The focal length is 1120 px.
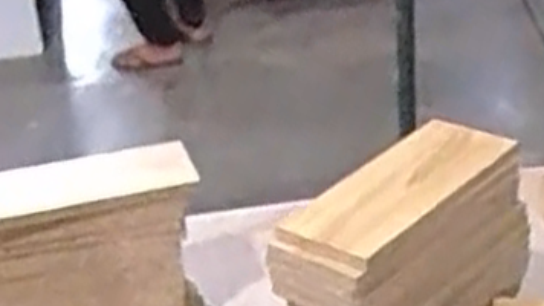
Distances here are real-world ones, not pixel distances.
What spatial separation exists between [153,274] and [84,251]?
0.241ft

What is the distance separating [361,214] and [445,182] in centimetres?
8.2

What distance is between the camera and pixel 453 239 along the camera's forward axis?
86.3cm

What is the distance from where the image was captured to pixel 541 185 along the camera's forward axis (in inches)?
52.90

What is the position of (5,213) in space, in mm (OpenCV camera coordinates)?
(-252, 57, 1069)

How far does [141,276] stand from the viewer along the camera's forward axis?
110.1cm

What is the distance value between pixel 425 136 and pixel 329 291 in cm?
22.2

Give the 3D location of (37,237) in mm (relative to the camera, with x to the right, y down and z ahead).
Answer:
(-218, 79, 1047)

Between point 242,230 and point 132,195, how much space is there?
26.7cm

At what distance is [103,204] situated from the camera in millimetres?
1063

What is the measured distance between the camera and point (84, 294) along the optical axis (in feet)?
3.604

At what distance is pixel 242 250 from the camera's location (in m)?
1.291

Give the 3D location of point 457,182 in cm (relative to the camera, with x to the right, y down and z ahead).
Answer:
(16.4, 2.6, 98.1)

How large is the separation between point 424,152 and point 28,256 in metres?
0.376

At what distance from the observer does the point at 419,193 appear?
0.958 metres

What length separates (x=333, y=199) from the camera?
104.0cm

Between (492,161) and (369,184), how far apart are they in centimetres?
11.5

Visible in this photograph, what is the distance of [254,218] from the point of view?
1300 mm
